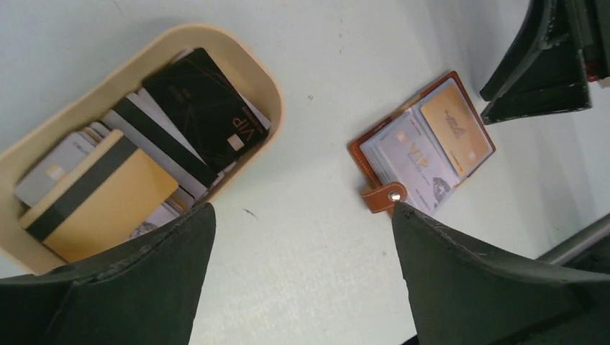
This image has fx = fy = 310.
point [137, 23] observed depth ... 23.9 cm
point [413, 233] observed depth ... 12.0 cm
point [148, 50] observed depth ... 21.2 cm
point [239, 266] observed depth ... 24.9 cm
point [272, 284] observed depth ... 25.7 cm
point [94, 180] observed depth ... 20.0 cm
